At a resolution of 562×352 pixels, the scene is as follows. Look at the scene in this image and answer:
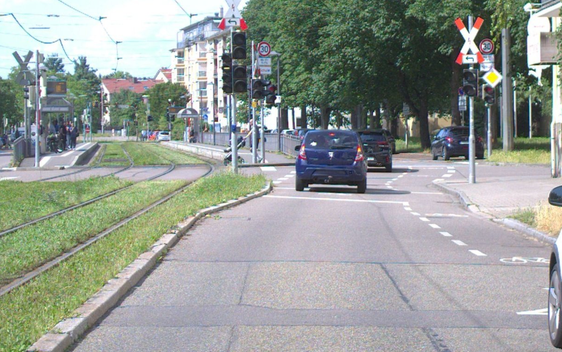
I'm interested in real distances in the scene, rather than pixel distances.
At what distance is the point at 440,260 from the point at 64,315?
7335mm

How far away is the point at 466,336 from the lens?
11662 mm

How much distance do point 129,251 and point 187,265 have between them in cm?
146

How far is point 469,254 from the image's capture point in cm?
1921

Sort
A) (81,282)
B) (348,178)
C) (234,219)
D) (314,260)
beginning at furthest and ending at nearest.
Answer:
1. (348,178)
2. (234,219)
3. (314,260)
4. (81,282)

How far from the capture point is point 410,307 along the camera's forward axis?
1364 centimetres

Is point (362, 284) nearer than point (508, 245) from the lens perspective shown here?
Yes

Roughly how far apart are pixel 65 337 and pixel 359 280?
5.40 meters

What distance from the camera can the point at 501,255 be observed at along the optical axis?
64.0ft

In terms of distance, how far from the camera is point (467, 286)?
15.3 metres

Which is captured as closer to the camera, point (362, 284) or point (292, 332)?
point (292, 332)

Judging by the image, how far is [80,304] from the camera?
1250 cm

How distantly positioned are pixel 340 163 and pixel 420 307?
78.9 feet

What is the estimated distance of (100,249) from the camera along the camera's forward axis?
18467 millimetres

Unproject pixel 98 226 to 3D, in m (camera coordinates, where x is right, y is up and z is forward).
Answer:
(-2.67, -0.73, 23.30)

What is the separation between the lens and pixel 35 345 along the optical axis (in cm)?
1004

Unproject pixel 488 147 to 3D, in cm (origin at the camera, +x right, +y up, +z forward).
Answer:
(876, 118, 6699)

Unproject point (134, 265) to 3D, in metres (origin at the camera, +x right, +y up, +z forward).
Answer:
(-1.49, -0.90, 16.12)

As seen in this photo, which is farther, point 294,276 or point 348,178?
point 348,178

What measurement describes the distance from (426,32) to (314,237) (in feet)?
175

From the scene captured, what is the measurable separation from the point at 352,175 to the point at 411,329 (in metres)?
25.3

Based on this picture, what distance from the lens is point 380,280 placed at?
51.6 ft

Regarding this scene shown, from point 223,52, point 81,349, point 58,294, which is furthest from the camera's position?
point 223,52
